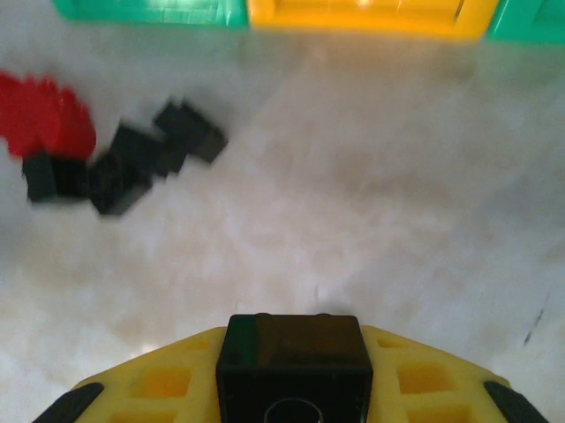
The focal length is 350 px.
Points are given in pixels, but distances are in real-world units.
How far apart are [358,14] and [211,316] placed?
7.57 inches

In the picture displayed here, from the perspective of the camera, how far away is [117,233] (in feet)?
0.763

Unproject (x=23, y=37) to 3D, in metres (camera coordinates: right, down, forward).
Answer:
(-0.187, -0.128, 0.248)

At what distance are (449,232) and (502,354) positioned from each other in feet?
0.243

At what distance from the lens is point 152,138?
0.195m

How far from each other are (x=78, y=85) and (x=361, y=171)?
0.666 ft

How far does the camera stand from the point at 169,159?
20.5 cm

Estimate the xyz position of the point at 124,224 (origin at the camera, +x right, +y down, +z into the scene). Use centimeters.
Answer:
(-10.6, 0.6, 23.2)

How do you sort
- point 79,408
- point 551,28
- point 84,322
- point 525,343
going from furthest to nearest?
point 84,322
point 525,343
point 551,28
point 79,408

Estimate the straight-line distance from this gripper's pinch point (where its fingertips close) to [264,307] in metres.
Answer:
0.125

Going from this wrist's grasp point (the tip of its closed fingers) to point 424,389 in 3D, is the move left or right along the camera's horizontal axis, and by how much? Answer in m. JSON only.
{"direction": "right", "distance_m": 0.026}

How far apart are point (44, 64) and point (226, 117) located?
5.62 inches

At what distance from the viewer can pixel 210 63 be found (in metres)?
0.224

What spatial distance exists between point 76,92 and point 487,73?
0.869 ft

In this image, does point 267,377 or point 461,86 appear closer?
point 267,377

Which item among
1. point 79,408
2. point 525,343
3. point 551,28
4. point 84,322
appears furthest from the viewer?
point 84,322

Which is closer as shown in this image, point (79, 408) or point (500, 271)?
point (79, 408)

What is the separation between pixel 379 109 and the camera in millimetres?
206

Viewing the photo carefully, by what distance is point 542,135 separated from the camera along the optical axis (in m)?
0.192

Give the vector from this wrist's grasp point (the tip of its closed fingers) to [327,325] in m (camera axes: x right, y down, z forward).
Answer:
(0.009, -0.011, -0.017)

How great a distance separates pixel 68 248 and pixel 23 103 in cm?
9.7

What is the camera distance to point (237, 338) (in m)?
0.072

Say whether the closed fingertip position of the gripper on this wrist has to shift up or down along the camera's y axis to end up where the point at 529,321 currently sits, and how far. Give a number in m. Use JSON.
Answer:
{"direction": "down", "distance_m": 0.024}

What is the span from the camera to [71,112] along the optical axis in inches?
8.55

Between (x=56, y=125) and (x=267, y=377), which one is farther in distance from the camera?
(x=56, y=125)

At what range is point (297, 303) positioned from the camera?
21.2 cm

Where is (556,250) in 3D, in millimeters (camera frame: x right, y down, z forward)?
(151, 20, 189)
